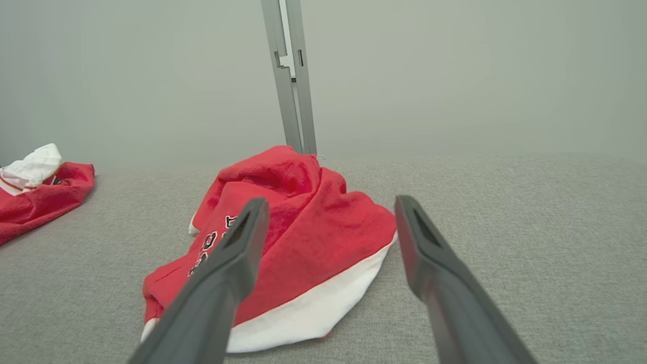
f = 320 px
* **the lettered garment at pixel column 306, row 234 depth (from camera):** 23.0 cm
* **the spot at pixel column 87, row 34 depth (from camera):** 73.7 cm
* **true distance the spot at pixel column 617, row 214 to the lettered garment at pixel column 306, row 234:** 32.0 cm
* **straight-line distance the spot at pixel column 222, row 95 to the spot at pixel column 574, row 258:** 73.5 cm
